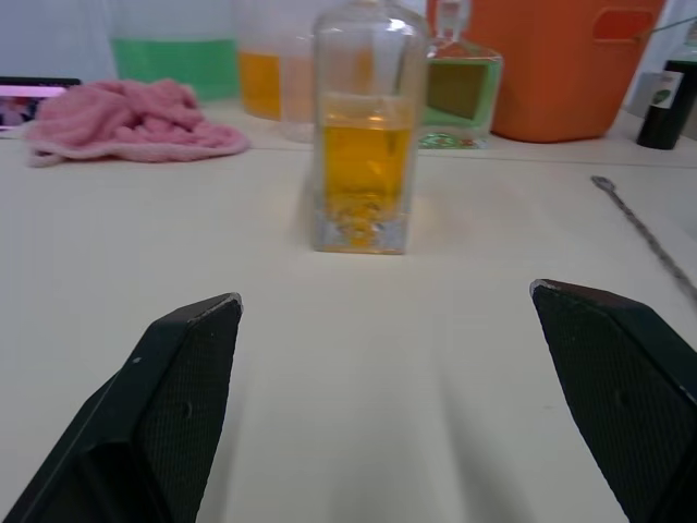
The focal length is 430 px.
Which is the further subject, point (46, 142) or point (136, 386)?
point (46, 142)

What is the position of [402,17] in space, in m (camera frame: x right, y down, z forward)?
(0.028, -0.112, 0.197)

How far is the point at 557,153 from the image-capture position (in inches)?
16.91

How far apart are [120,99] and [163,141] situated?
0.071 m

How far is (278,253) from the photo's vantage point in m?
0.233

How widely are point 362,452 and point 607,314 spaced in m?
0.087

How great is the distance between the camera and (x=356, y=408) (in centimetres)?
14.6

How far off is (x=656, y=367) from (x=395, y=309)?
0.135 metres

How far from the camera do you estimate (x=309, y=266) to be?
0.735ft

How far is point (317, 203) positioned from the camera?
23.0cm

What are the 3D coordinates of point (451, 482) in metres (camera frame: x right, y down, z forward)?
(0.032, 0.065, 0.125)

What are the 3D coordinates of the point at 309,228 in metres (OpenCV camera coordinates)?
(-0.020, -0.020, 0.261)

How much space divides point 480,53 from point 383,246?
0.249 metres

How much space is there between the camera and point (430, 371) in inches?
6.40

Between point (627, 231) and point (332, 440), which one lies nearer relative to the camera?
point (332, 440)

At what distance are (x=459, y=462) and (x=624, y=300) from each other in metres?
0.076

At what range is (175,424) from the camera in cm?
6.5

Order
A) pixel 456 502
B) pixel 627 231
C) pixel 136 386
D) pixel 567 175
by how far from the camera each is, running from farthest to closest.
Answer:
pixel 567 175, pixel 627 231, pixel 456 502, pixel 136 386

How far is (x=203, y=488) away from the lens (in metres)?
0.074

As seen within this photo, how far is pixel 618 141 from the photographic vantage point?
0.473 metres

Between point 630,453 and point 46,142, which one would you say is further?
point 46,142

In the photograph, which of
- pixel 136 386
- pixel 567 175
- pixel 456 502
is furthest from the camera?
pixel 567 175
